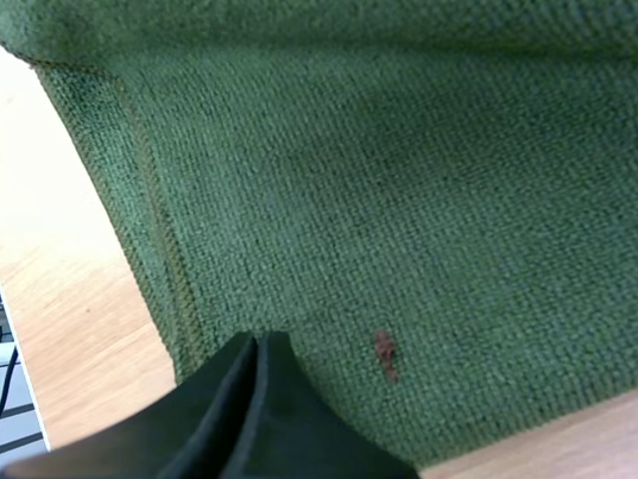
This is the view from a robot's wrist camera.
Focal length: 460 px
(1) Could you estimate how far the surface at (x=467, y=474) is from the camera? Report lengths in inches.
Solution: 4.8 inches
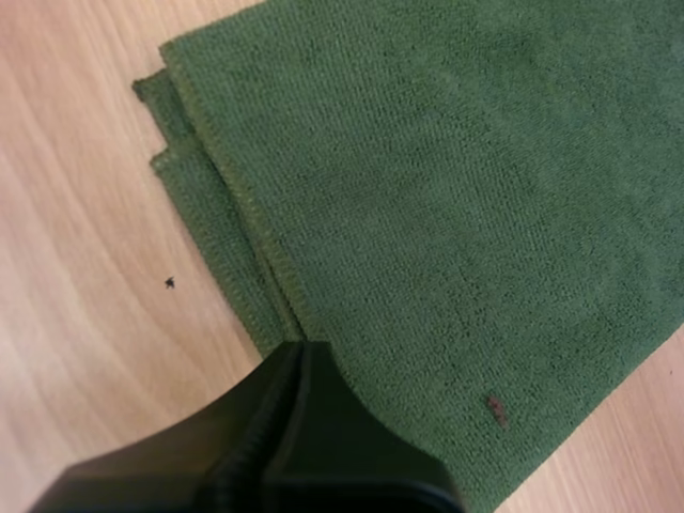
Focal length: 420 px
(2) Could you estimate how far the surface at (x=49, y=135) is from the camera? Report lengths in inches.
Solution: 5.1 inches
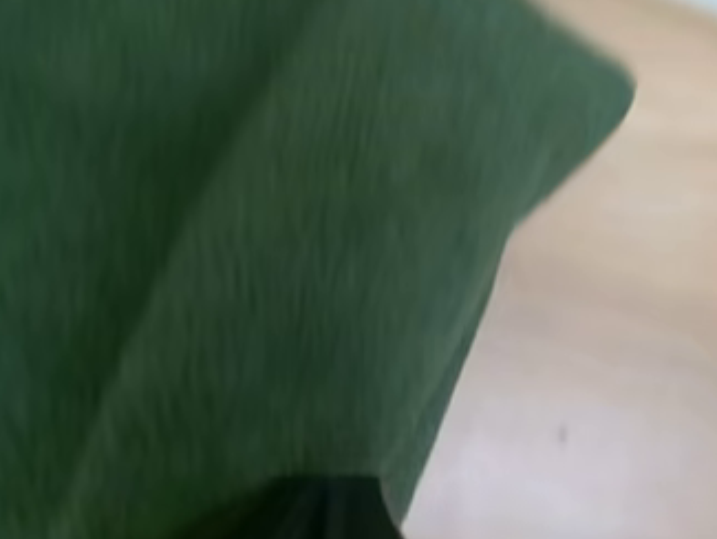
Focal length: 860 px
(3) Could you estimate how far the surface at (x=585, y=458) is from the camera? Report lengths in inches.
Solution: 7.3 inches
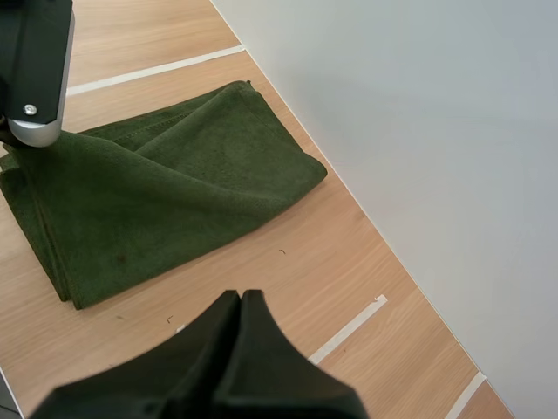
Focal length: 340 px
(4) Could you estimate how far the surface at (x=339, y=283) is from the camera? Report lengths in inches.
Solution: 17.6 inches
